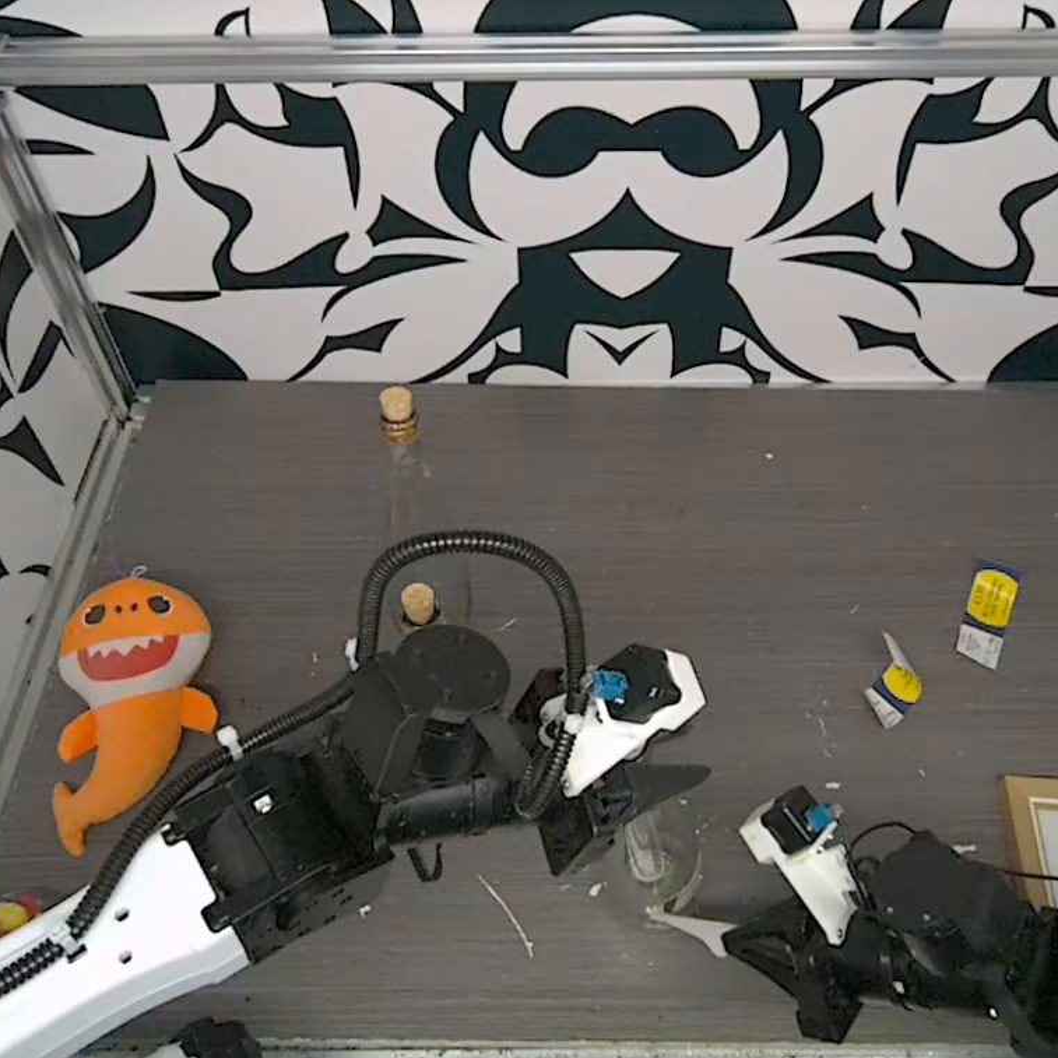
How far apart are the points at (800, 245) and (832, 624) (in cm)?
40.1
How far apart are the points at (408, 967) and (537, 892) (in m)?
0.116
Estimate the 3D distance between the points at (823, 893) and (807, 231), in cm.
68.9
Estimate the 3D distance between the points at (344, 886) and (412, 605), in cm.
25.8
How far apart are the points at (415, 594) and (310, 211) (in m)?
0.532
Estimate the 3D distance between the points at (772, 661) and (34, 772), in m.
0.687
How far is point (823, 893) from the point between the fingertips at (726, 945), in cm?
10.9
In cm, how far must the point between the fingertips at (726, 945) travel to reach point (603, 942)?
13.0
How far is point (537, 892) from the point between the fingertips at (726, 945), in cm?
17.8
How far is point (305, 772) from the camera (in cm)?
53.0
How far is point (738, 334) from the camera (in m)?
1.216
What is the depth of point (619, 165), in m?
1.047
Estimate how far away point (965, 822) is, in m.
0.913
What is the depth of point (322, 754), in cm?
53.6
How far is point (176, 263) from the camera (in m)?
1.137
